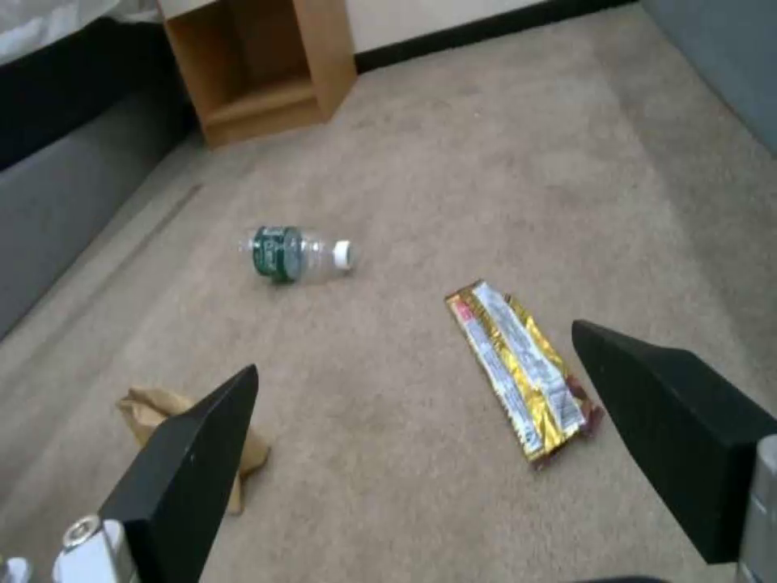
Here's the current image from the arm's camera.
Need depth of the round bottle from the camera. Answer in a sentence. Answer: The depth of the round bottle is 57.6 centimeters.
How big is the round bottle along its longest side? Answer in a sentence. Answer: The maximum extent of the round bottle is roughly 15.1 centimeters.
